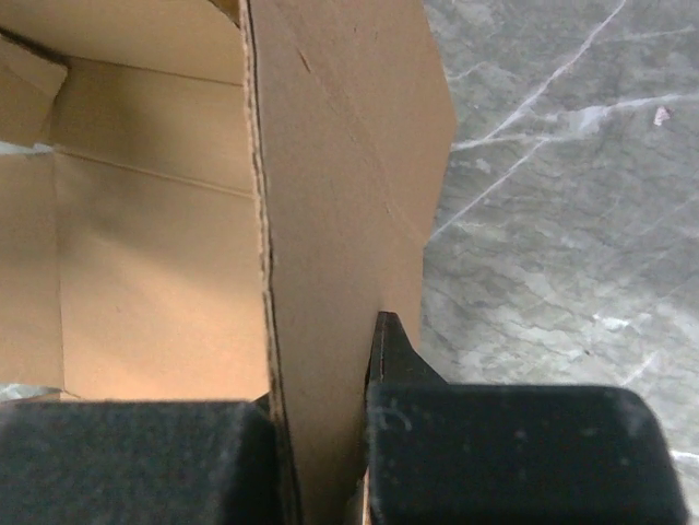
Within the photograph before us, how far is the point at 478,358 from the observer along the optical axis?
0.857 ft

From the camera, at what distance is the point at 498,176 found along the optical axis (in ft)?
0.79

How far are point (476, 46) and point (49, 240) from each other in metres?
0.29

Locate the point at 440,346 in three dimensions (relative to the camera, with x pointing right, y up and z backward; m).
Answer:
(0.053, -0.048, -0.268)

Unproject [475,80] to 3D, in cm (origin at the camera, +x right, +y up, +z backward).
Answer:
(6.5, 9.3, -23.6)

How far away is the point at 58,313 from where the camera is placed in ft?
1.12

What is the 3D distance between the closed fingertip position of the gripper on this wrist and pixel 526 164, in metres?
0.14

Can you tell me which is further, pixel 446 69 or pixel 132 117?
pixel 132 117

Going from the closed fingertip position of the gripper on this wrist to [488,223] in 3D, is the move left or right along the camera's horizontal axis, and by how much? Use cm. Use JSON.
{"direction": "right", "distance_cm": 6.5}

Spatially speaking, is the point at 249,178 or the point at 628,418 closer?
the point at 628,418

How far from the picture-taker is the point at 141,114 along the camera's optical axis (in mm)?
297

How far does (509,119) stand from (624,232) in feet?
0.26

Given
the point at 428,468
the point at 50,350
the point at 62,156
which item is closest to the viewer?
the point at 428,468

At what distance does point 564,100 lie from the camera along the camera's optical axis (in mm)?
223

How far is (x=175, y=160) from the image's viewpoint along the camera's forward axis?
29.5 centimetres

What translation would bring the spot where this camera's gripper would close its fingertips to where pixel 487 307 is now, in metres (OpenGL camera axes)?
(0.067, -0.007, -0.105)

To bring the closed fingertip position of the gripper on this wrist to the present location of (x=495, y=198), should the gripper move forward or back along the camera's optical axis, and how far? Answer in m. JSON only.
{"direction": "forward", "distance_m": 0.094}

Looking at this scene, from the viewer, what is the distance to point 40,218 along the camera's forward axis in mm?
329

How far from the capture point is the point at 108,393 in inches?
13.53

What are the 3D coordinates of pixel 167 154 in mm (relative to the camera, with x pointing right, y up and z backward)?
(-109, 65, -296)

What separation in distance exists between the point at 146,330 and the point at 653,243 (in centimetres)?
30.6

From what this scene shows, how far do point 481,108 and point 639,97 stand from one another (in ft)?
0.24

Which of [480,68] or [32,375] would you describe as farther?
[32,375]

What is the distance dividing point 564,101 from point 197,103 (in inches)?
8.02

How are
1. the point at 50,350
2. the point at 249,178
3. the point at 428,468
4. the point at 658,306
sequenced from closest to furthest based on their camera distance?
the point at 428,468 → the point at 658,306 → the point at 249,178 → the point at 50,350

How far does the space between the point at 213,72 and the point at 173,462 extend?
10.61 inches

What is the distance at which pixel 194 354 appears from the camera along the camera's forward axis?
0.32m
